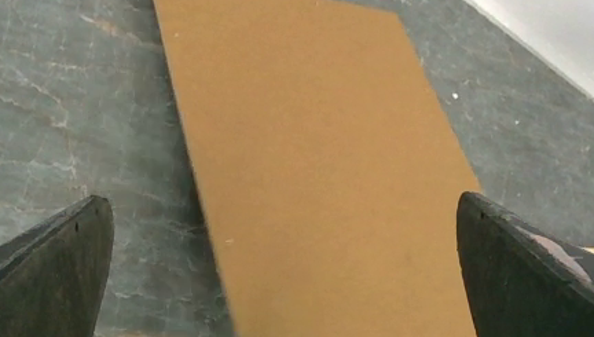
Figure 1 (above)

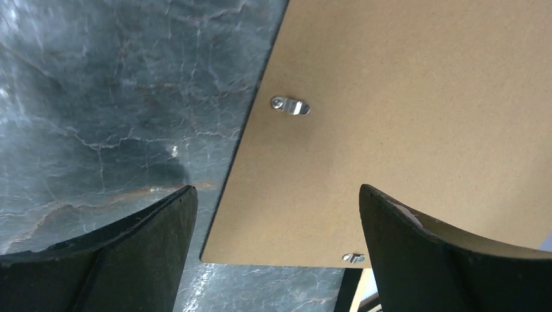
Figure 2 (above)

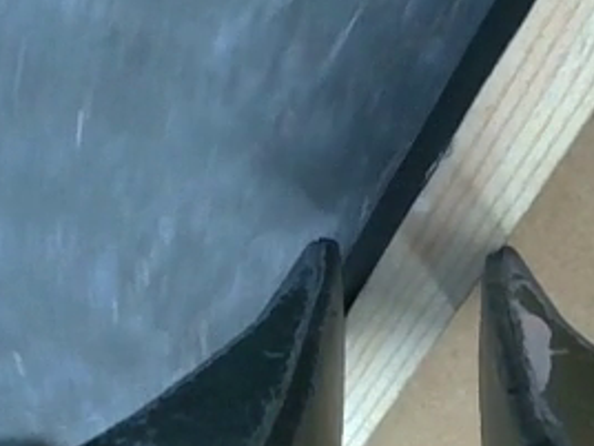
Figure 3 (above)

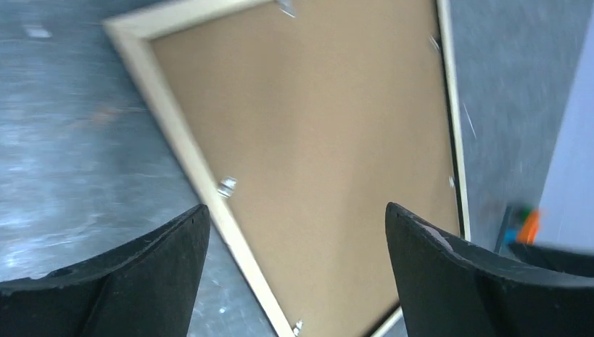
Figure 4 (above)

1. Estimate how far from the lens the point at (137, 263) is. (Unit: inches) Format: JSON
{"estimate_in": 3.2}
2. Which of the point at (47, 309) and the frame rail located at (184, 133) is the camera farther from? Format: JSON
{"estimate": "frame rail located at (184, 133)"}
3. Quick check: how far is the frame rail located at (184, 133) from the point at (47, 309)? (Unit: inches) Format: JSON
{"estimate_in": 8.0}
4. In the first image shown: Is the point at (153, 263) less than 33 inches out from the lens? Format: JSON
{"estimate": true}
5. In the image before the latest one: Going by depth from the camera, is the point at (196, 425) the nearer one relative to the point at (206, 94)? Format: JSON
{"estimate": true}
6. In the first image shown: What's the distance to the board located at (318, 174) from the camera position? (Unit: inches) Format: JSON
{"estimate_in": 19.0}
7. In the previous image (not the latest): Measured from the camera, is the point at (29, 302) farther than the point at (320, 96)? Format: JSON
{"estimate": true}
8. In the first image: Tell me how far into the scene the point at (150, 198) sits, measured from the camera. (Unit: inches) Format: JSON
{"estimate_in": 19.1}
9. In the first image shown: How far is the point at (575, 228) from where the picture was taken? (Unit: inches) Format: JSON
{"estimate_in": 28.4}
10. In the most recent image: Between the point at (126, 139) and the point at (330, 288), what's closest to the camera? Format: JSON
{"estimate": "point at (126, 139)"}
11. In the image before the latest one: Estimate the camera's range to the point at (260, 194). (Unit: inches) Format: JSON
{"estimate_in": 6.2}
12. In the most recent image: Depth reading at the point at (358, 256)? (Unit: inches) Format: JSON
{"estimate_in": 15.3}
